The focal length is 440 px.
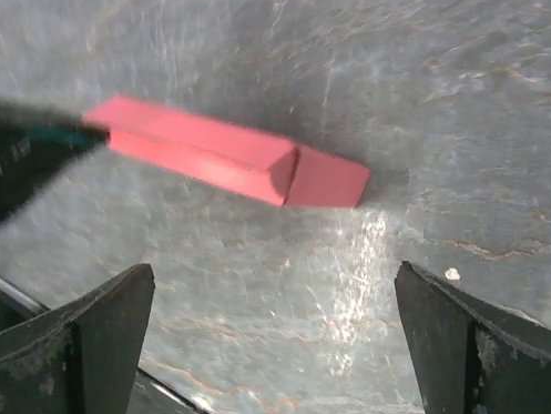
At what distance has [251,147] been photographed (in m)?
0.186

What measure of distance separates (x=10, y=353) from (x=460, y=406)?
3.75 inches

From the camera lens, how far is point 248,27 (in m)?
0.293

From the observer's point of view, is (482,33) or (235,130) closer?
(235,130)

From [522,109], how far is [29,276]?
43.8 cm

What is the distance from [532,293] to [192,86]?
25.2 cm

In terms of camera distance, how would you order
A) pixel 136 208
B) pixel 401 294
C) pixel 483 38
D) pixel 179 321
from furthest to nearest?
pixel 136 208 > pixel 179 321 > pixel 483 38 > pixel 401 294

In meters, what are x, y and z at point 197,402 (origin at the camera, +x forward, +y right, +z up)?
(0.309, -0.056, -0.141)

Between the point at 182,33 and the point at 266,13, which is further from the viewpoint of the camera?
the point at 182,33

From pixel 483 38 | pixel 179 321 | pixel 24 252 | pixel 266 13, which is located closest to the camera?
pixel 483 38

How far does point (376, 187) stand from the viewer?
244 mm

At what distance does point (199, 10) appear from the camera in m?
0.316

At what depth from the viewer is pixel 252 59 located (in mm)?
291

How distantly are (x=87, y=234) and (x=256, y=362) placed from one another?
19.6 centimetres

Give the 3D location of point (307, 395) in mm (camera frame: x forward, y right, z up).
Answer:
(263, 20, -117)

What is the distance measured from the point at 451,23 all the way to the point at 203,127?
0.458 feet

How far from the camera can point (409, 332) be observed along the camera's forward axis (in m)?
0.136

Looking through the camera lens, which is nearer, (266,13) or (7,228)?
(266,13)

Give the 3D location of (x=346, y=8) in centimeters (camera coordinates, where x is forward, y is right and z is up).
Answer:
(25.7, 4.2, 11.6)

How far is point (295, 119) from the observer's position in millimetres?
272

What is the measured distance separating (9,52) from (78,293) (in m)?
0.265

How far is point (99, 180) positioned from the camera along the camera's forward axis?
370mm

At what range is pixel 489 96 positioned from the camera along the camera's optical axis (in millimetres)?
215
